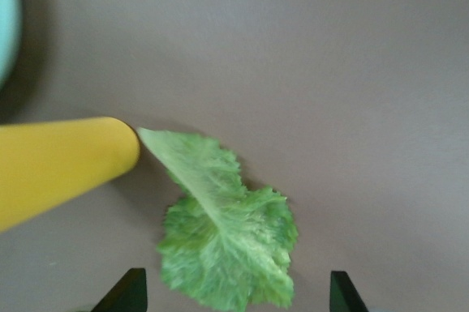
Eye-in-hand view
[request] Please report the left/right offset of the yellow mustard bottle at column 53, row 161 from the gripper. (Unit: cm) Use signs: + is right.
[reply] -9.2
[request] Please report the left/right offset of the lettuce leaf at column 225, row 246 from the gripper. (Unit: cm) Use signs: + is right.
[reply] -1.6
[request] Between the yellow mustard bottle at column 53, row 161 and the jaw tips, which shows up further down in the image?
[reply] the jaw tips
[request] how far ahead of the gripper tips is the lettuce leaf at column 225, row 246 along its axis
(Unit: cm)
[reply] 7.8
